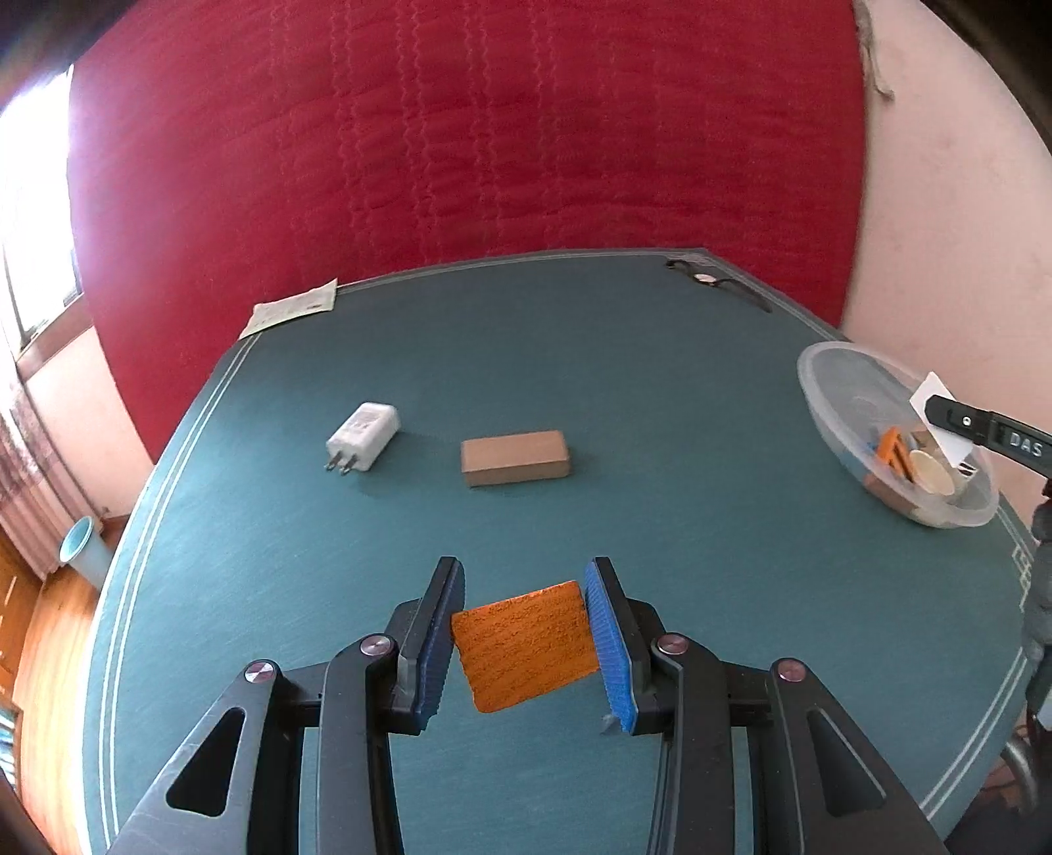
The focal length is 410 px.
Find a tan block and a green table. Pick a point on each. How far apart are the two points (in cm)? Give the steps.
Tan block: pixel (514, 458), depth ≈ 22.8 cm
Green table: pixel (690, 461), depth ≈ 23.9 cm
Difference in the image plane ≈ 10.8 cm
Depth difference = 23.9 - 22.8 = 1.1 cm
Straight-line distance = sqrt(difference in the image plane^2 + depth difference^2) = sqrt(10.8^2 + 1.1^2) = 10.9 cm
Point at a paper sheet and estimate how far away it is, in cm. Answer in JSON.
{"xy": [292, 311], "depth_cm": 46.0}
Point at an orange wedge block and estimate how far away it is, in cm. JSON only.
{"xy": [526, 643], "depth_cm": 10.3}
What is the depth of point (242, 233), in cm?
44.3
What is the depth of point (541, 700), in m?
0.14
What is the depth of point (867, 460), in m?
0.19
